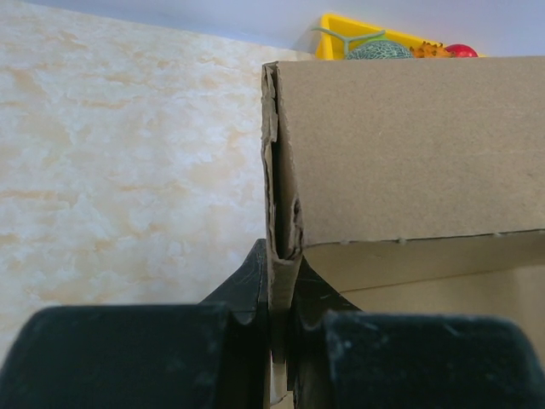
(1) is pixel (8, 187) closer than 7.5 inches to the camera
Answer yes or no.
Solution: No.
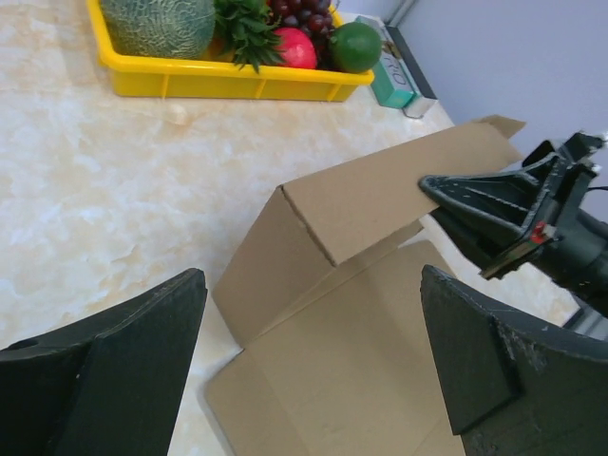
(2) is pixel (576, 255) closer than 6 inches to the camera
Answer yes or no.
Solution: No.
